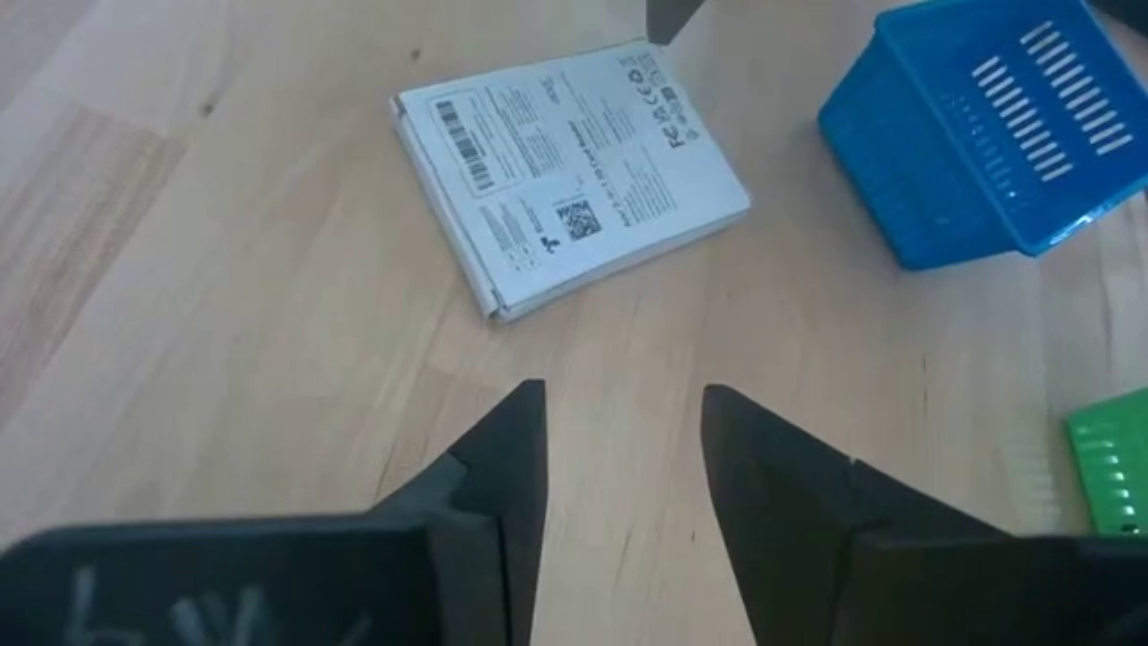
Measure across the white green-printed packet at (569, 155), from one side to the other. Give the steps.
True size ~ 8.6 cm
Opposite edges: (529, 65), (620, 270)
Size in the image = sqrt((620 - 529)**2 + (270 - 65)**2) = 224 px
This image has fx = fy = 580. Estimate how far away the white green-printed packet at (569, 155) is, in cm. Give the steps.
Distance = focal length * true size / size in the image = 580 * 8.6 / 224 = 22.3 cm
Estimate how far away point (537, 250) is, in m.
0.20
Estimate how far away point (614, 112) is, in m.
0.23
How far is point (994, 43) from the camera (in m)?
0.31
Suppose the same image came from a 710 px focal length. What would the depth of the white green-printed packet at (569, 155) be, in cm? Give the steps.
Distance = focal length * true size / size in the image = 710 * 8.6 / 224 = 27.3 cm
